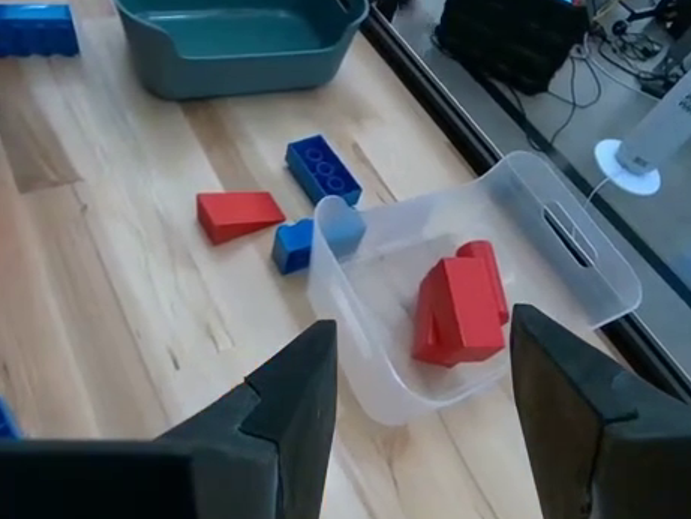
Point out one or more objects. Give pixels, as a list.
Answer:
- clear bin [529,272]

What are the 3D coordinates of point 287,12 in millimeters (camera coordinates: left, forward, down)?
(61, 512, -260)

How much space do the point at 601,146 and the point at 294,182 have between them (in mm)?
1975

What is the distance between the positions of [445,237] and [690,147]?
2360mm

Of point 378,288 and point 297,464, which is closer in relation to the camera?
point 297,464

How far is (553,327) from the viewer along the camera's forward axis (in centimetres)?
9.8

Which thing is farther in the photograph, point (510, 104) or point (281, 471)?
point (510, 104)

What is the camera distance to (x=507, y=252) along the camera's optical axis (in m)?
0.40

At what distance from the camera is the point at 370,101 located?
1.575 feet

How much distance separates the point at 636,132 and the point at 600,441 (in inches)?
85.05

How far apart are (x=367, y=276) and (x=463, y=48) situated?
200.9 centimetres

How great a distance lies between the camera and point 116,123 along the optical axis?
1.286 ft

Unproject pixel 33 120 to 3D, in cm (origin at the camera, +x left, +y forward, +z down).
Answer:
(23.8, 37.5, -10.6)

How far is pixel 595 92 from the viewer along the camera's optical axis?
2.27 metres

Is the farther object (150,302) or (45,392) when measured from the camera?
(150,302)

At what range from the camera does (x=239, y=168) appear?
396 mm

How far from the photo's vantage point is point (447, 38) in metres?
2.08

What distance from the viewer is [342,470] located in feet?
0.95
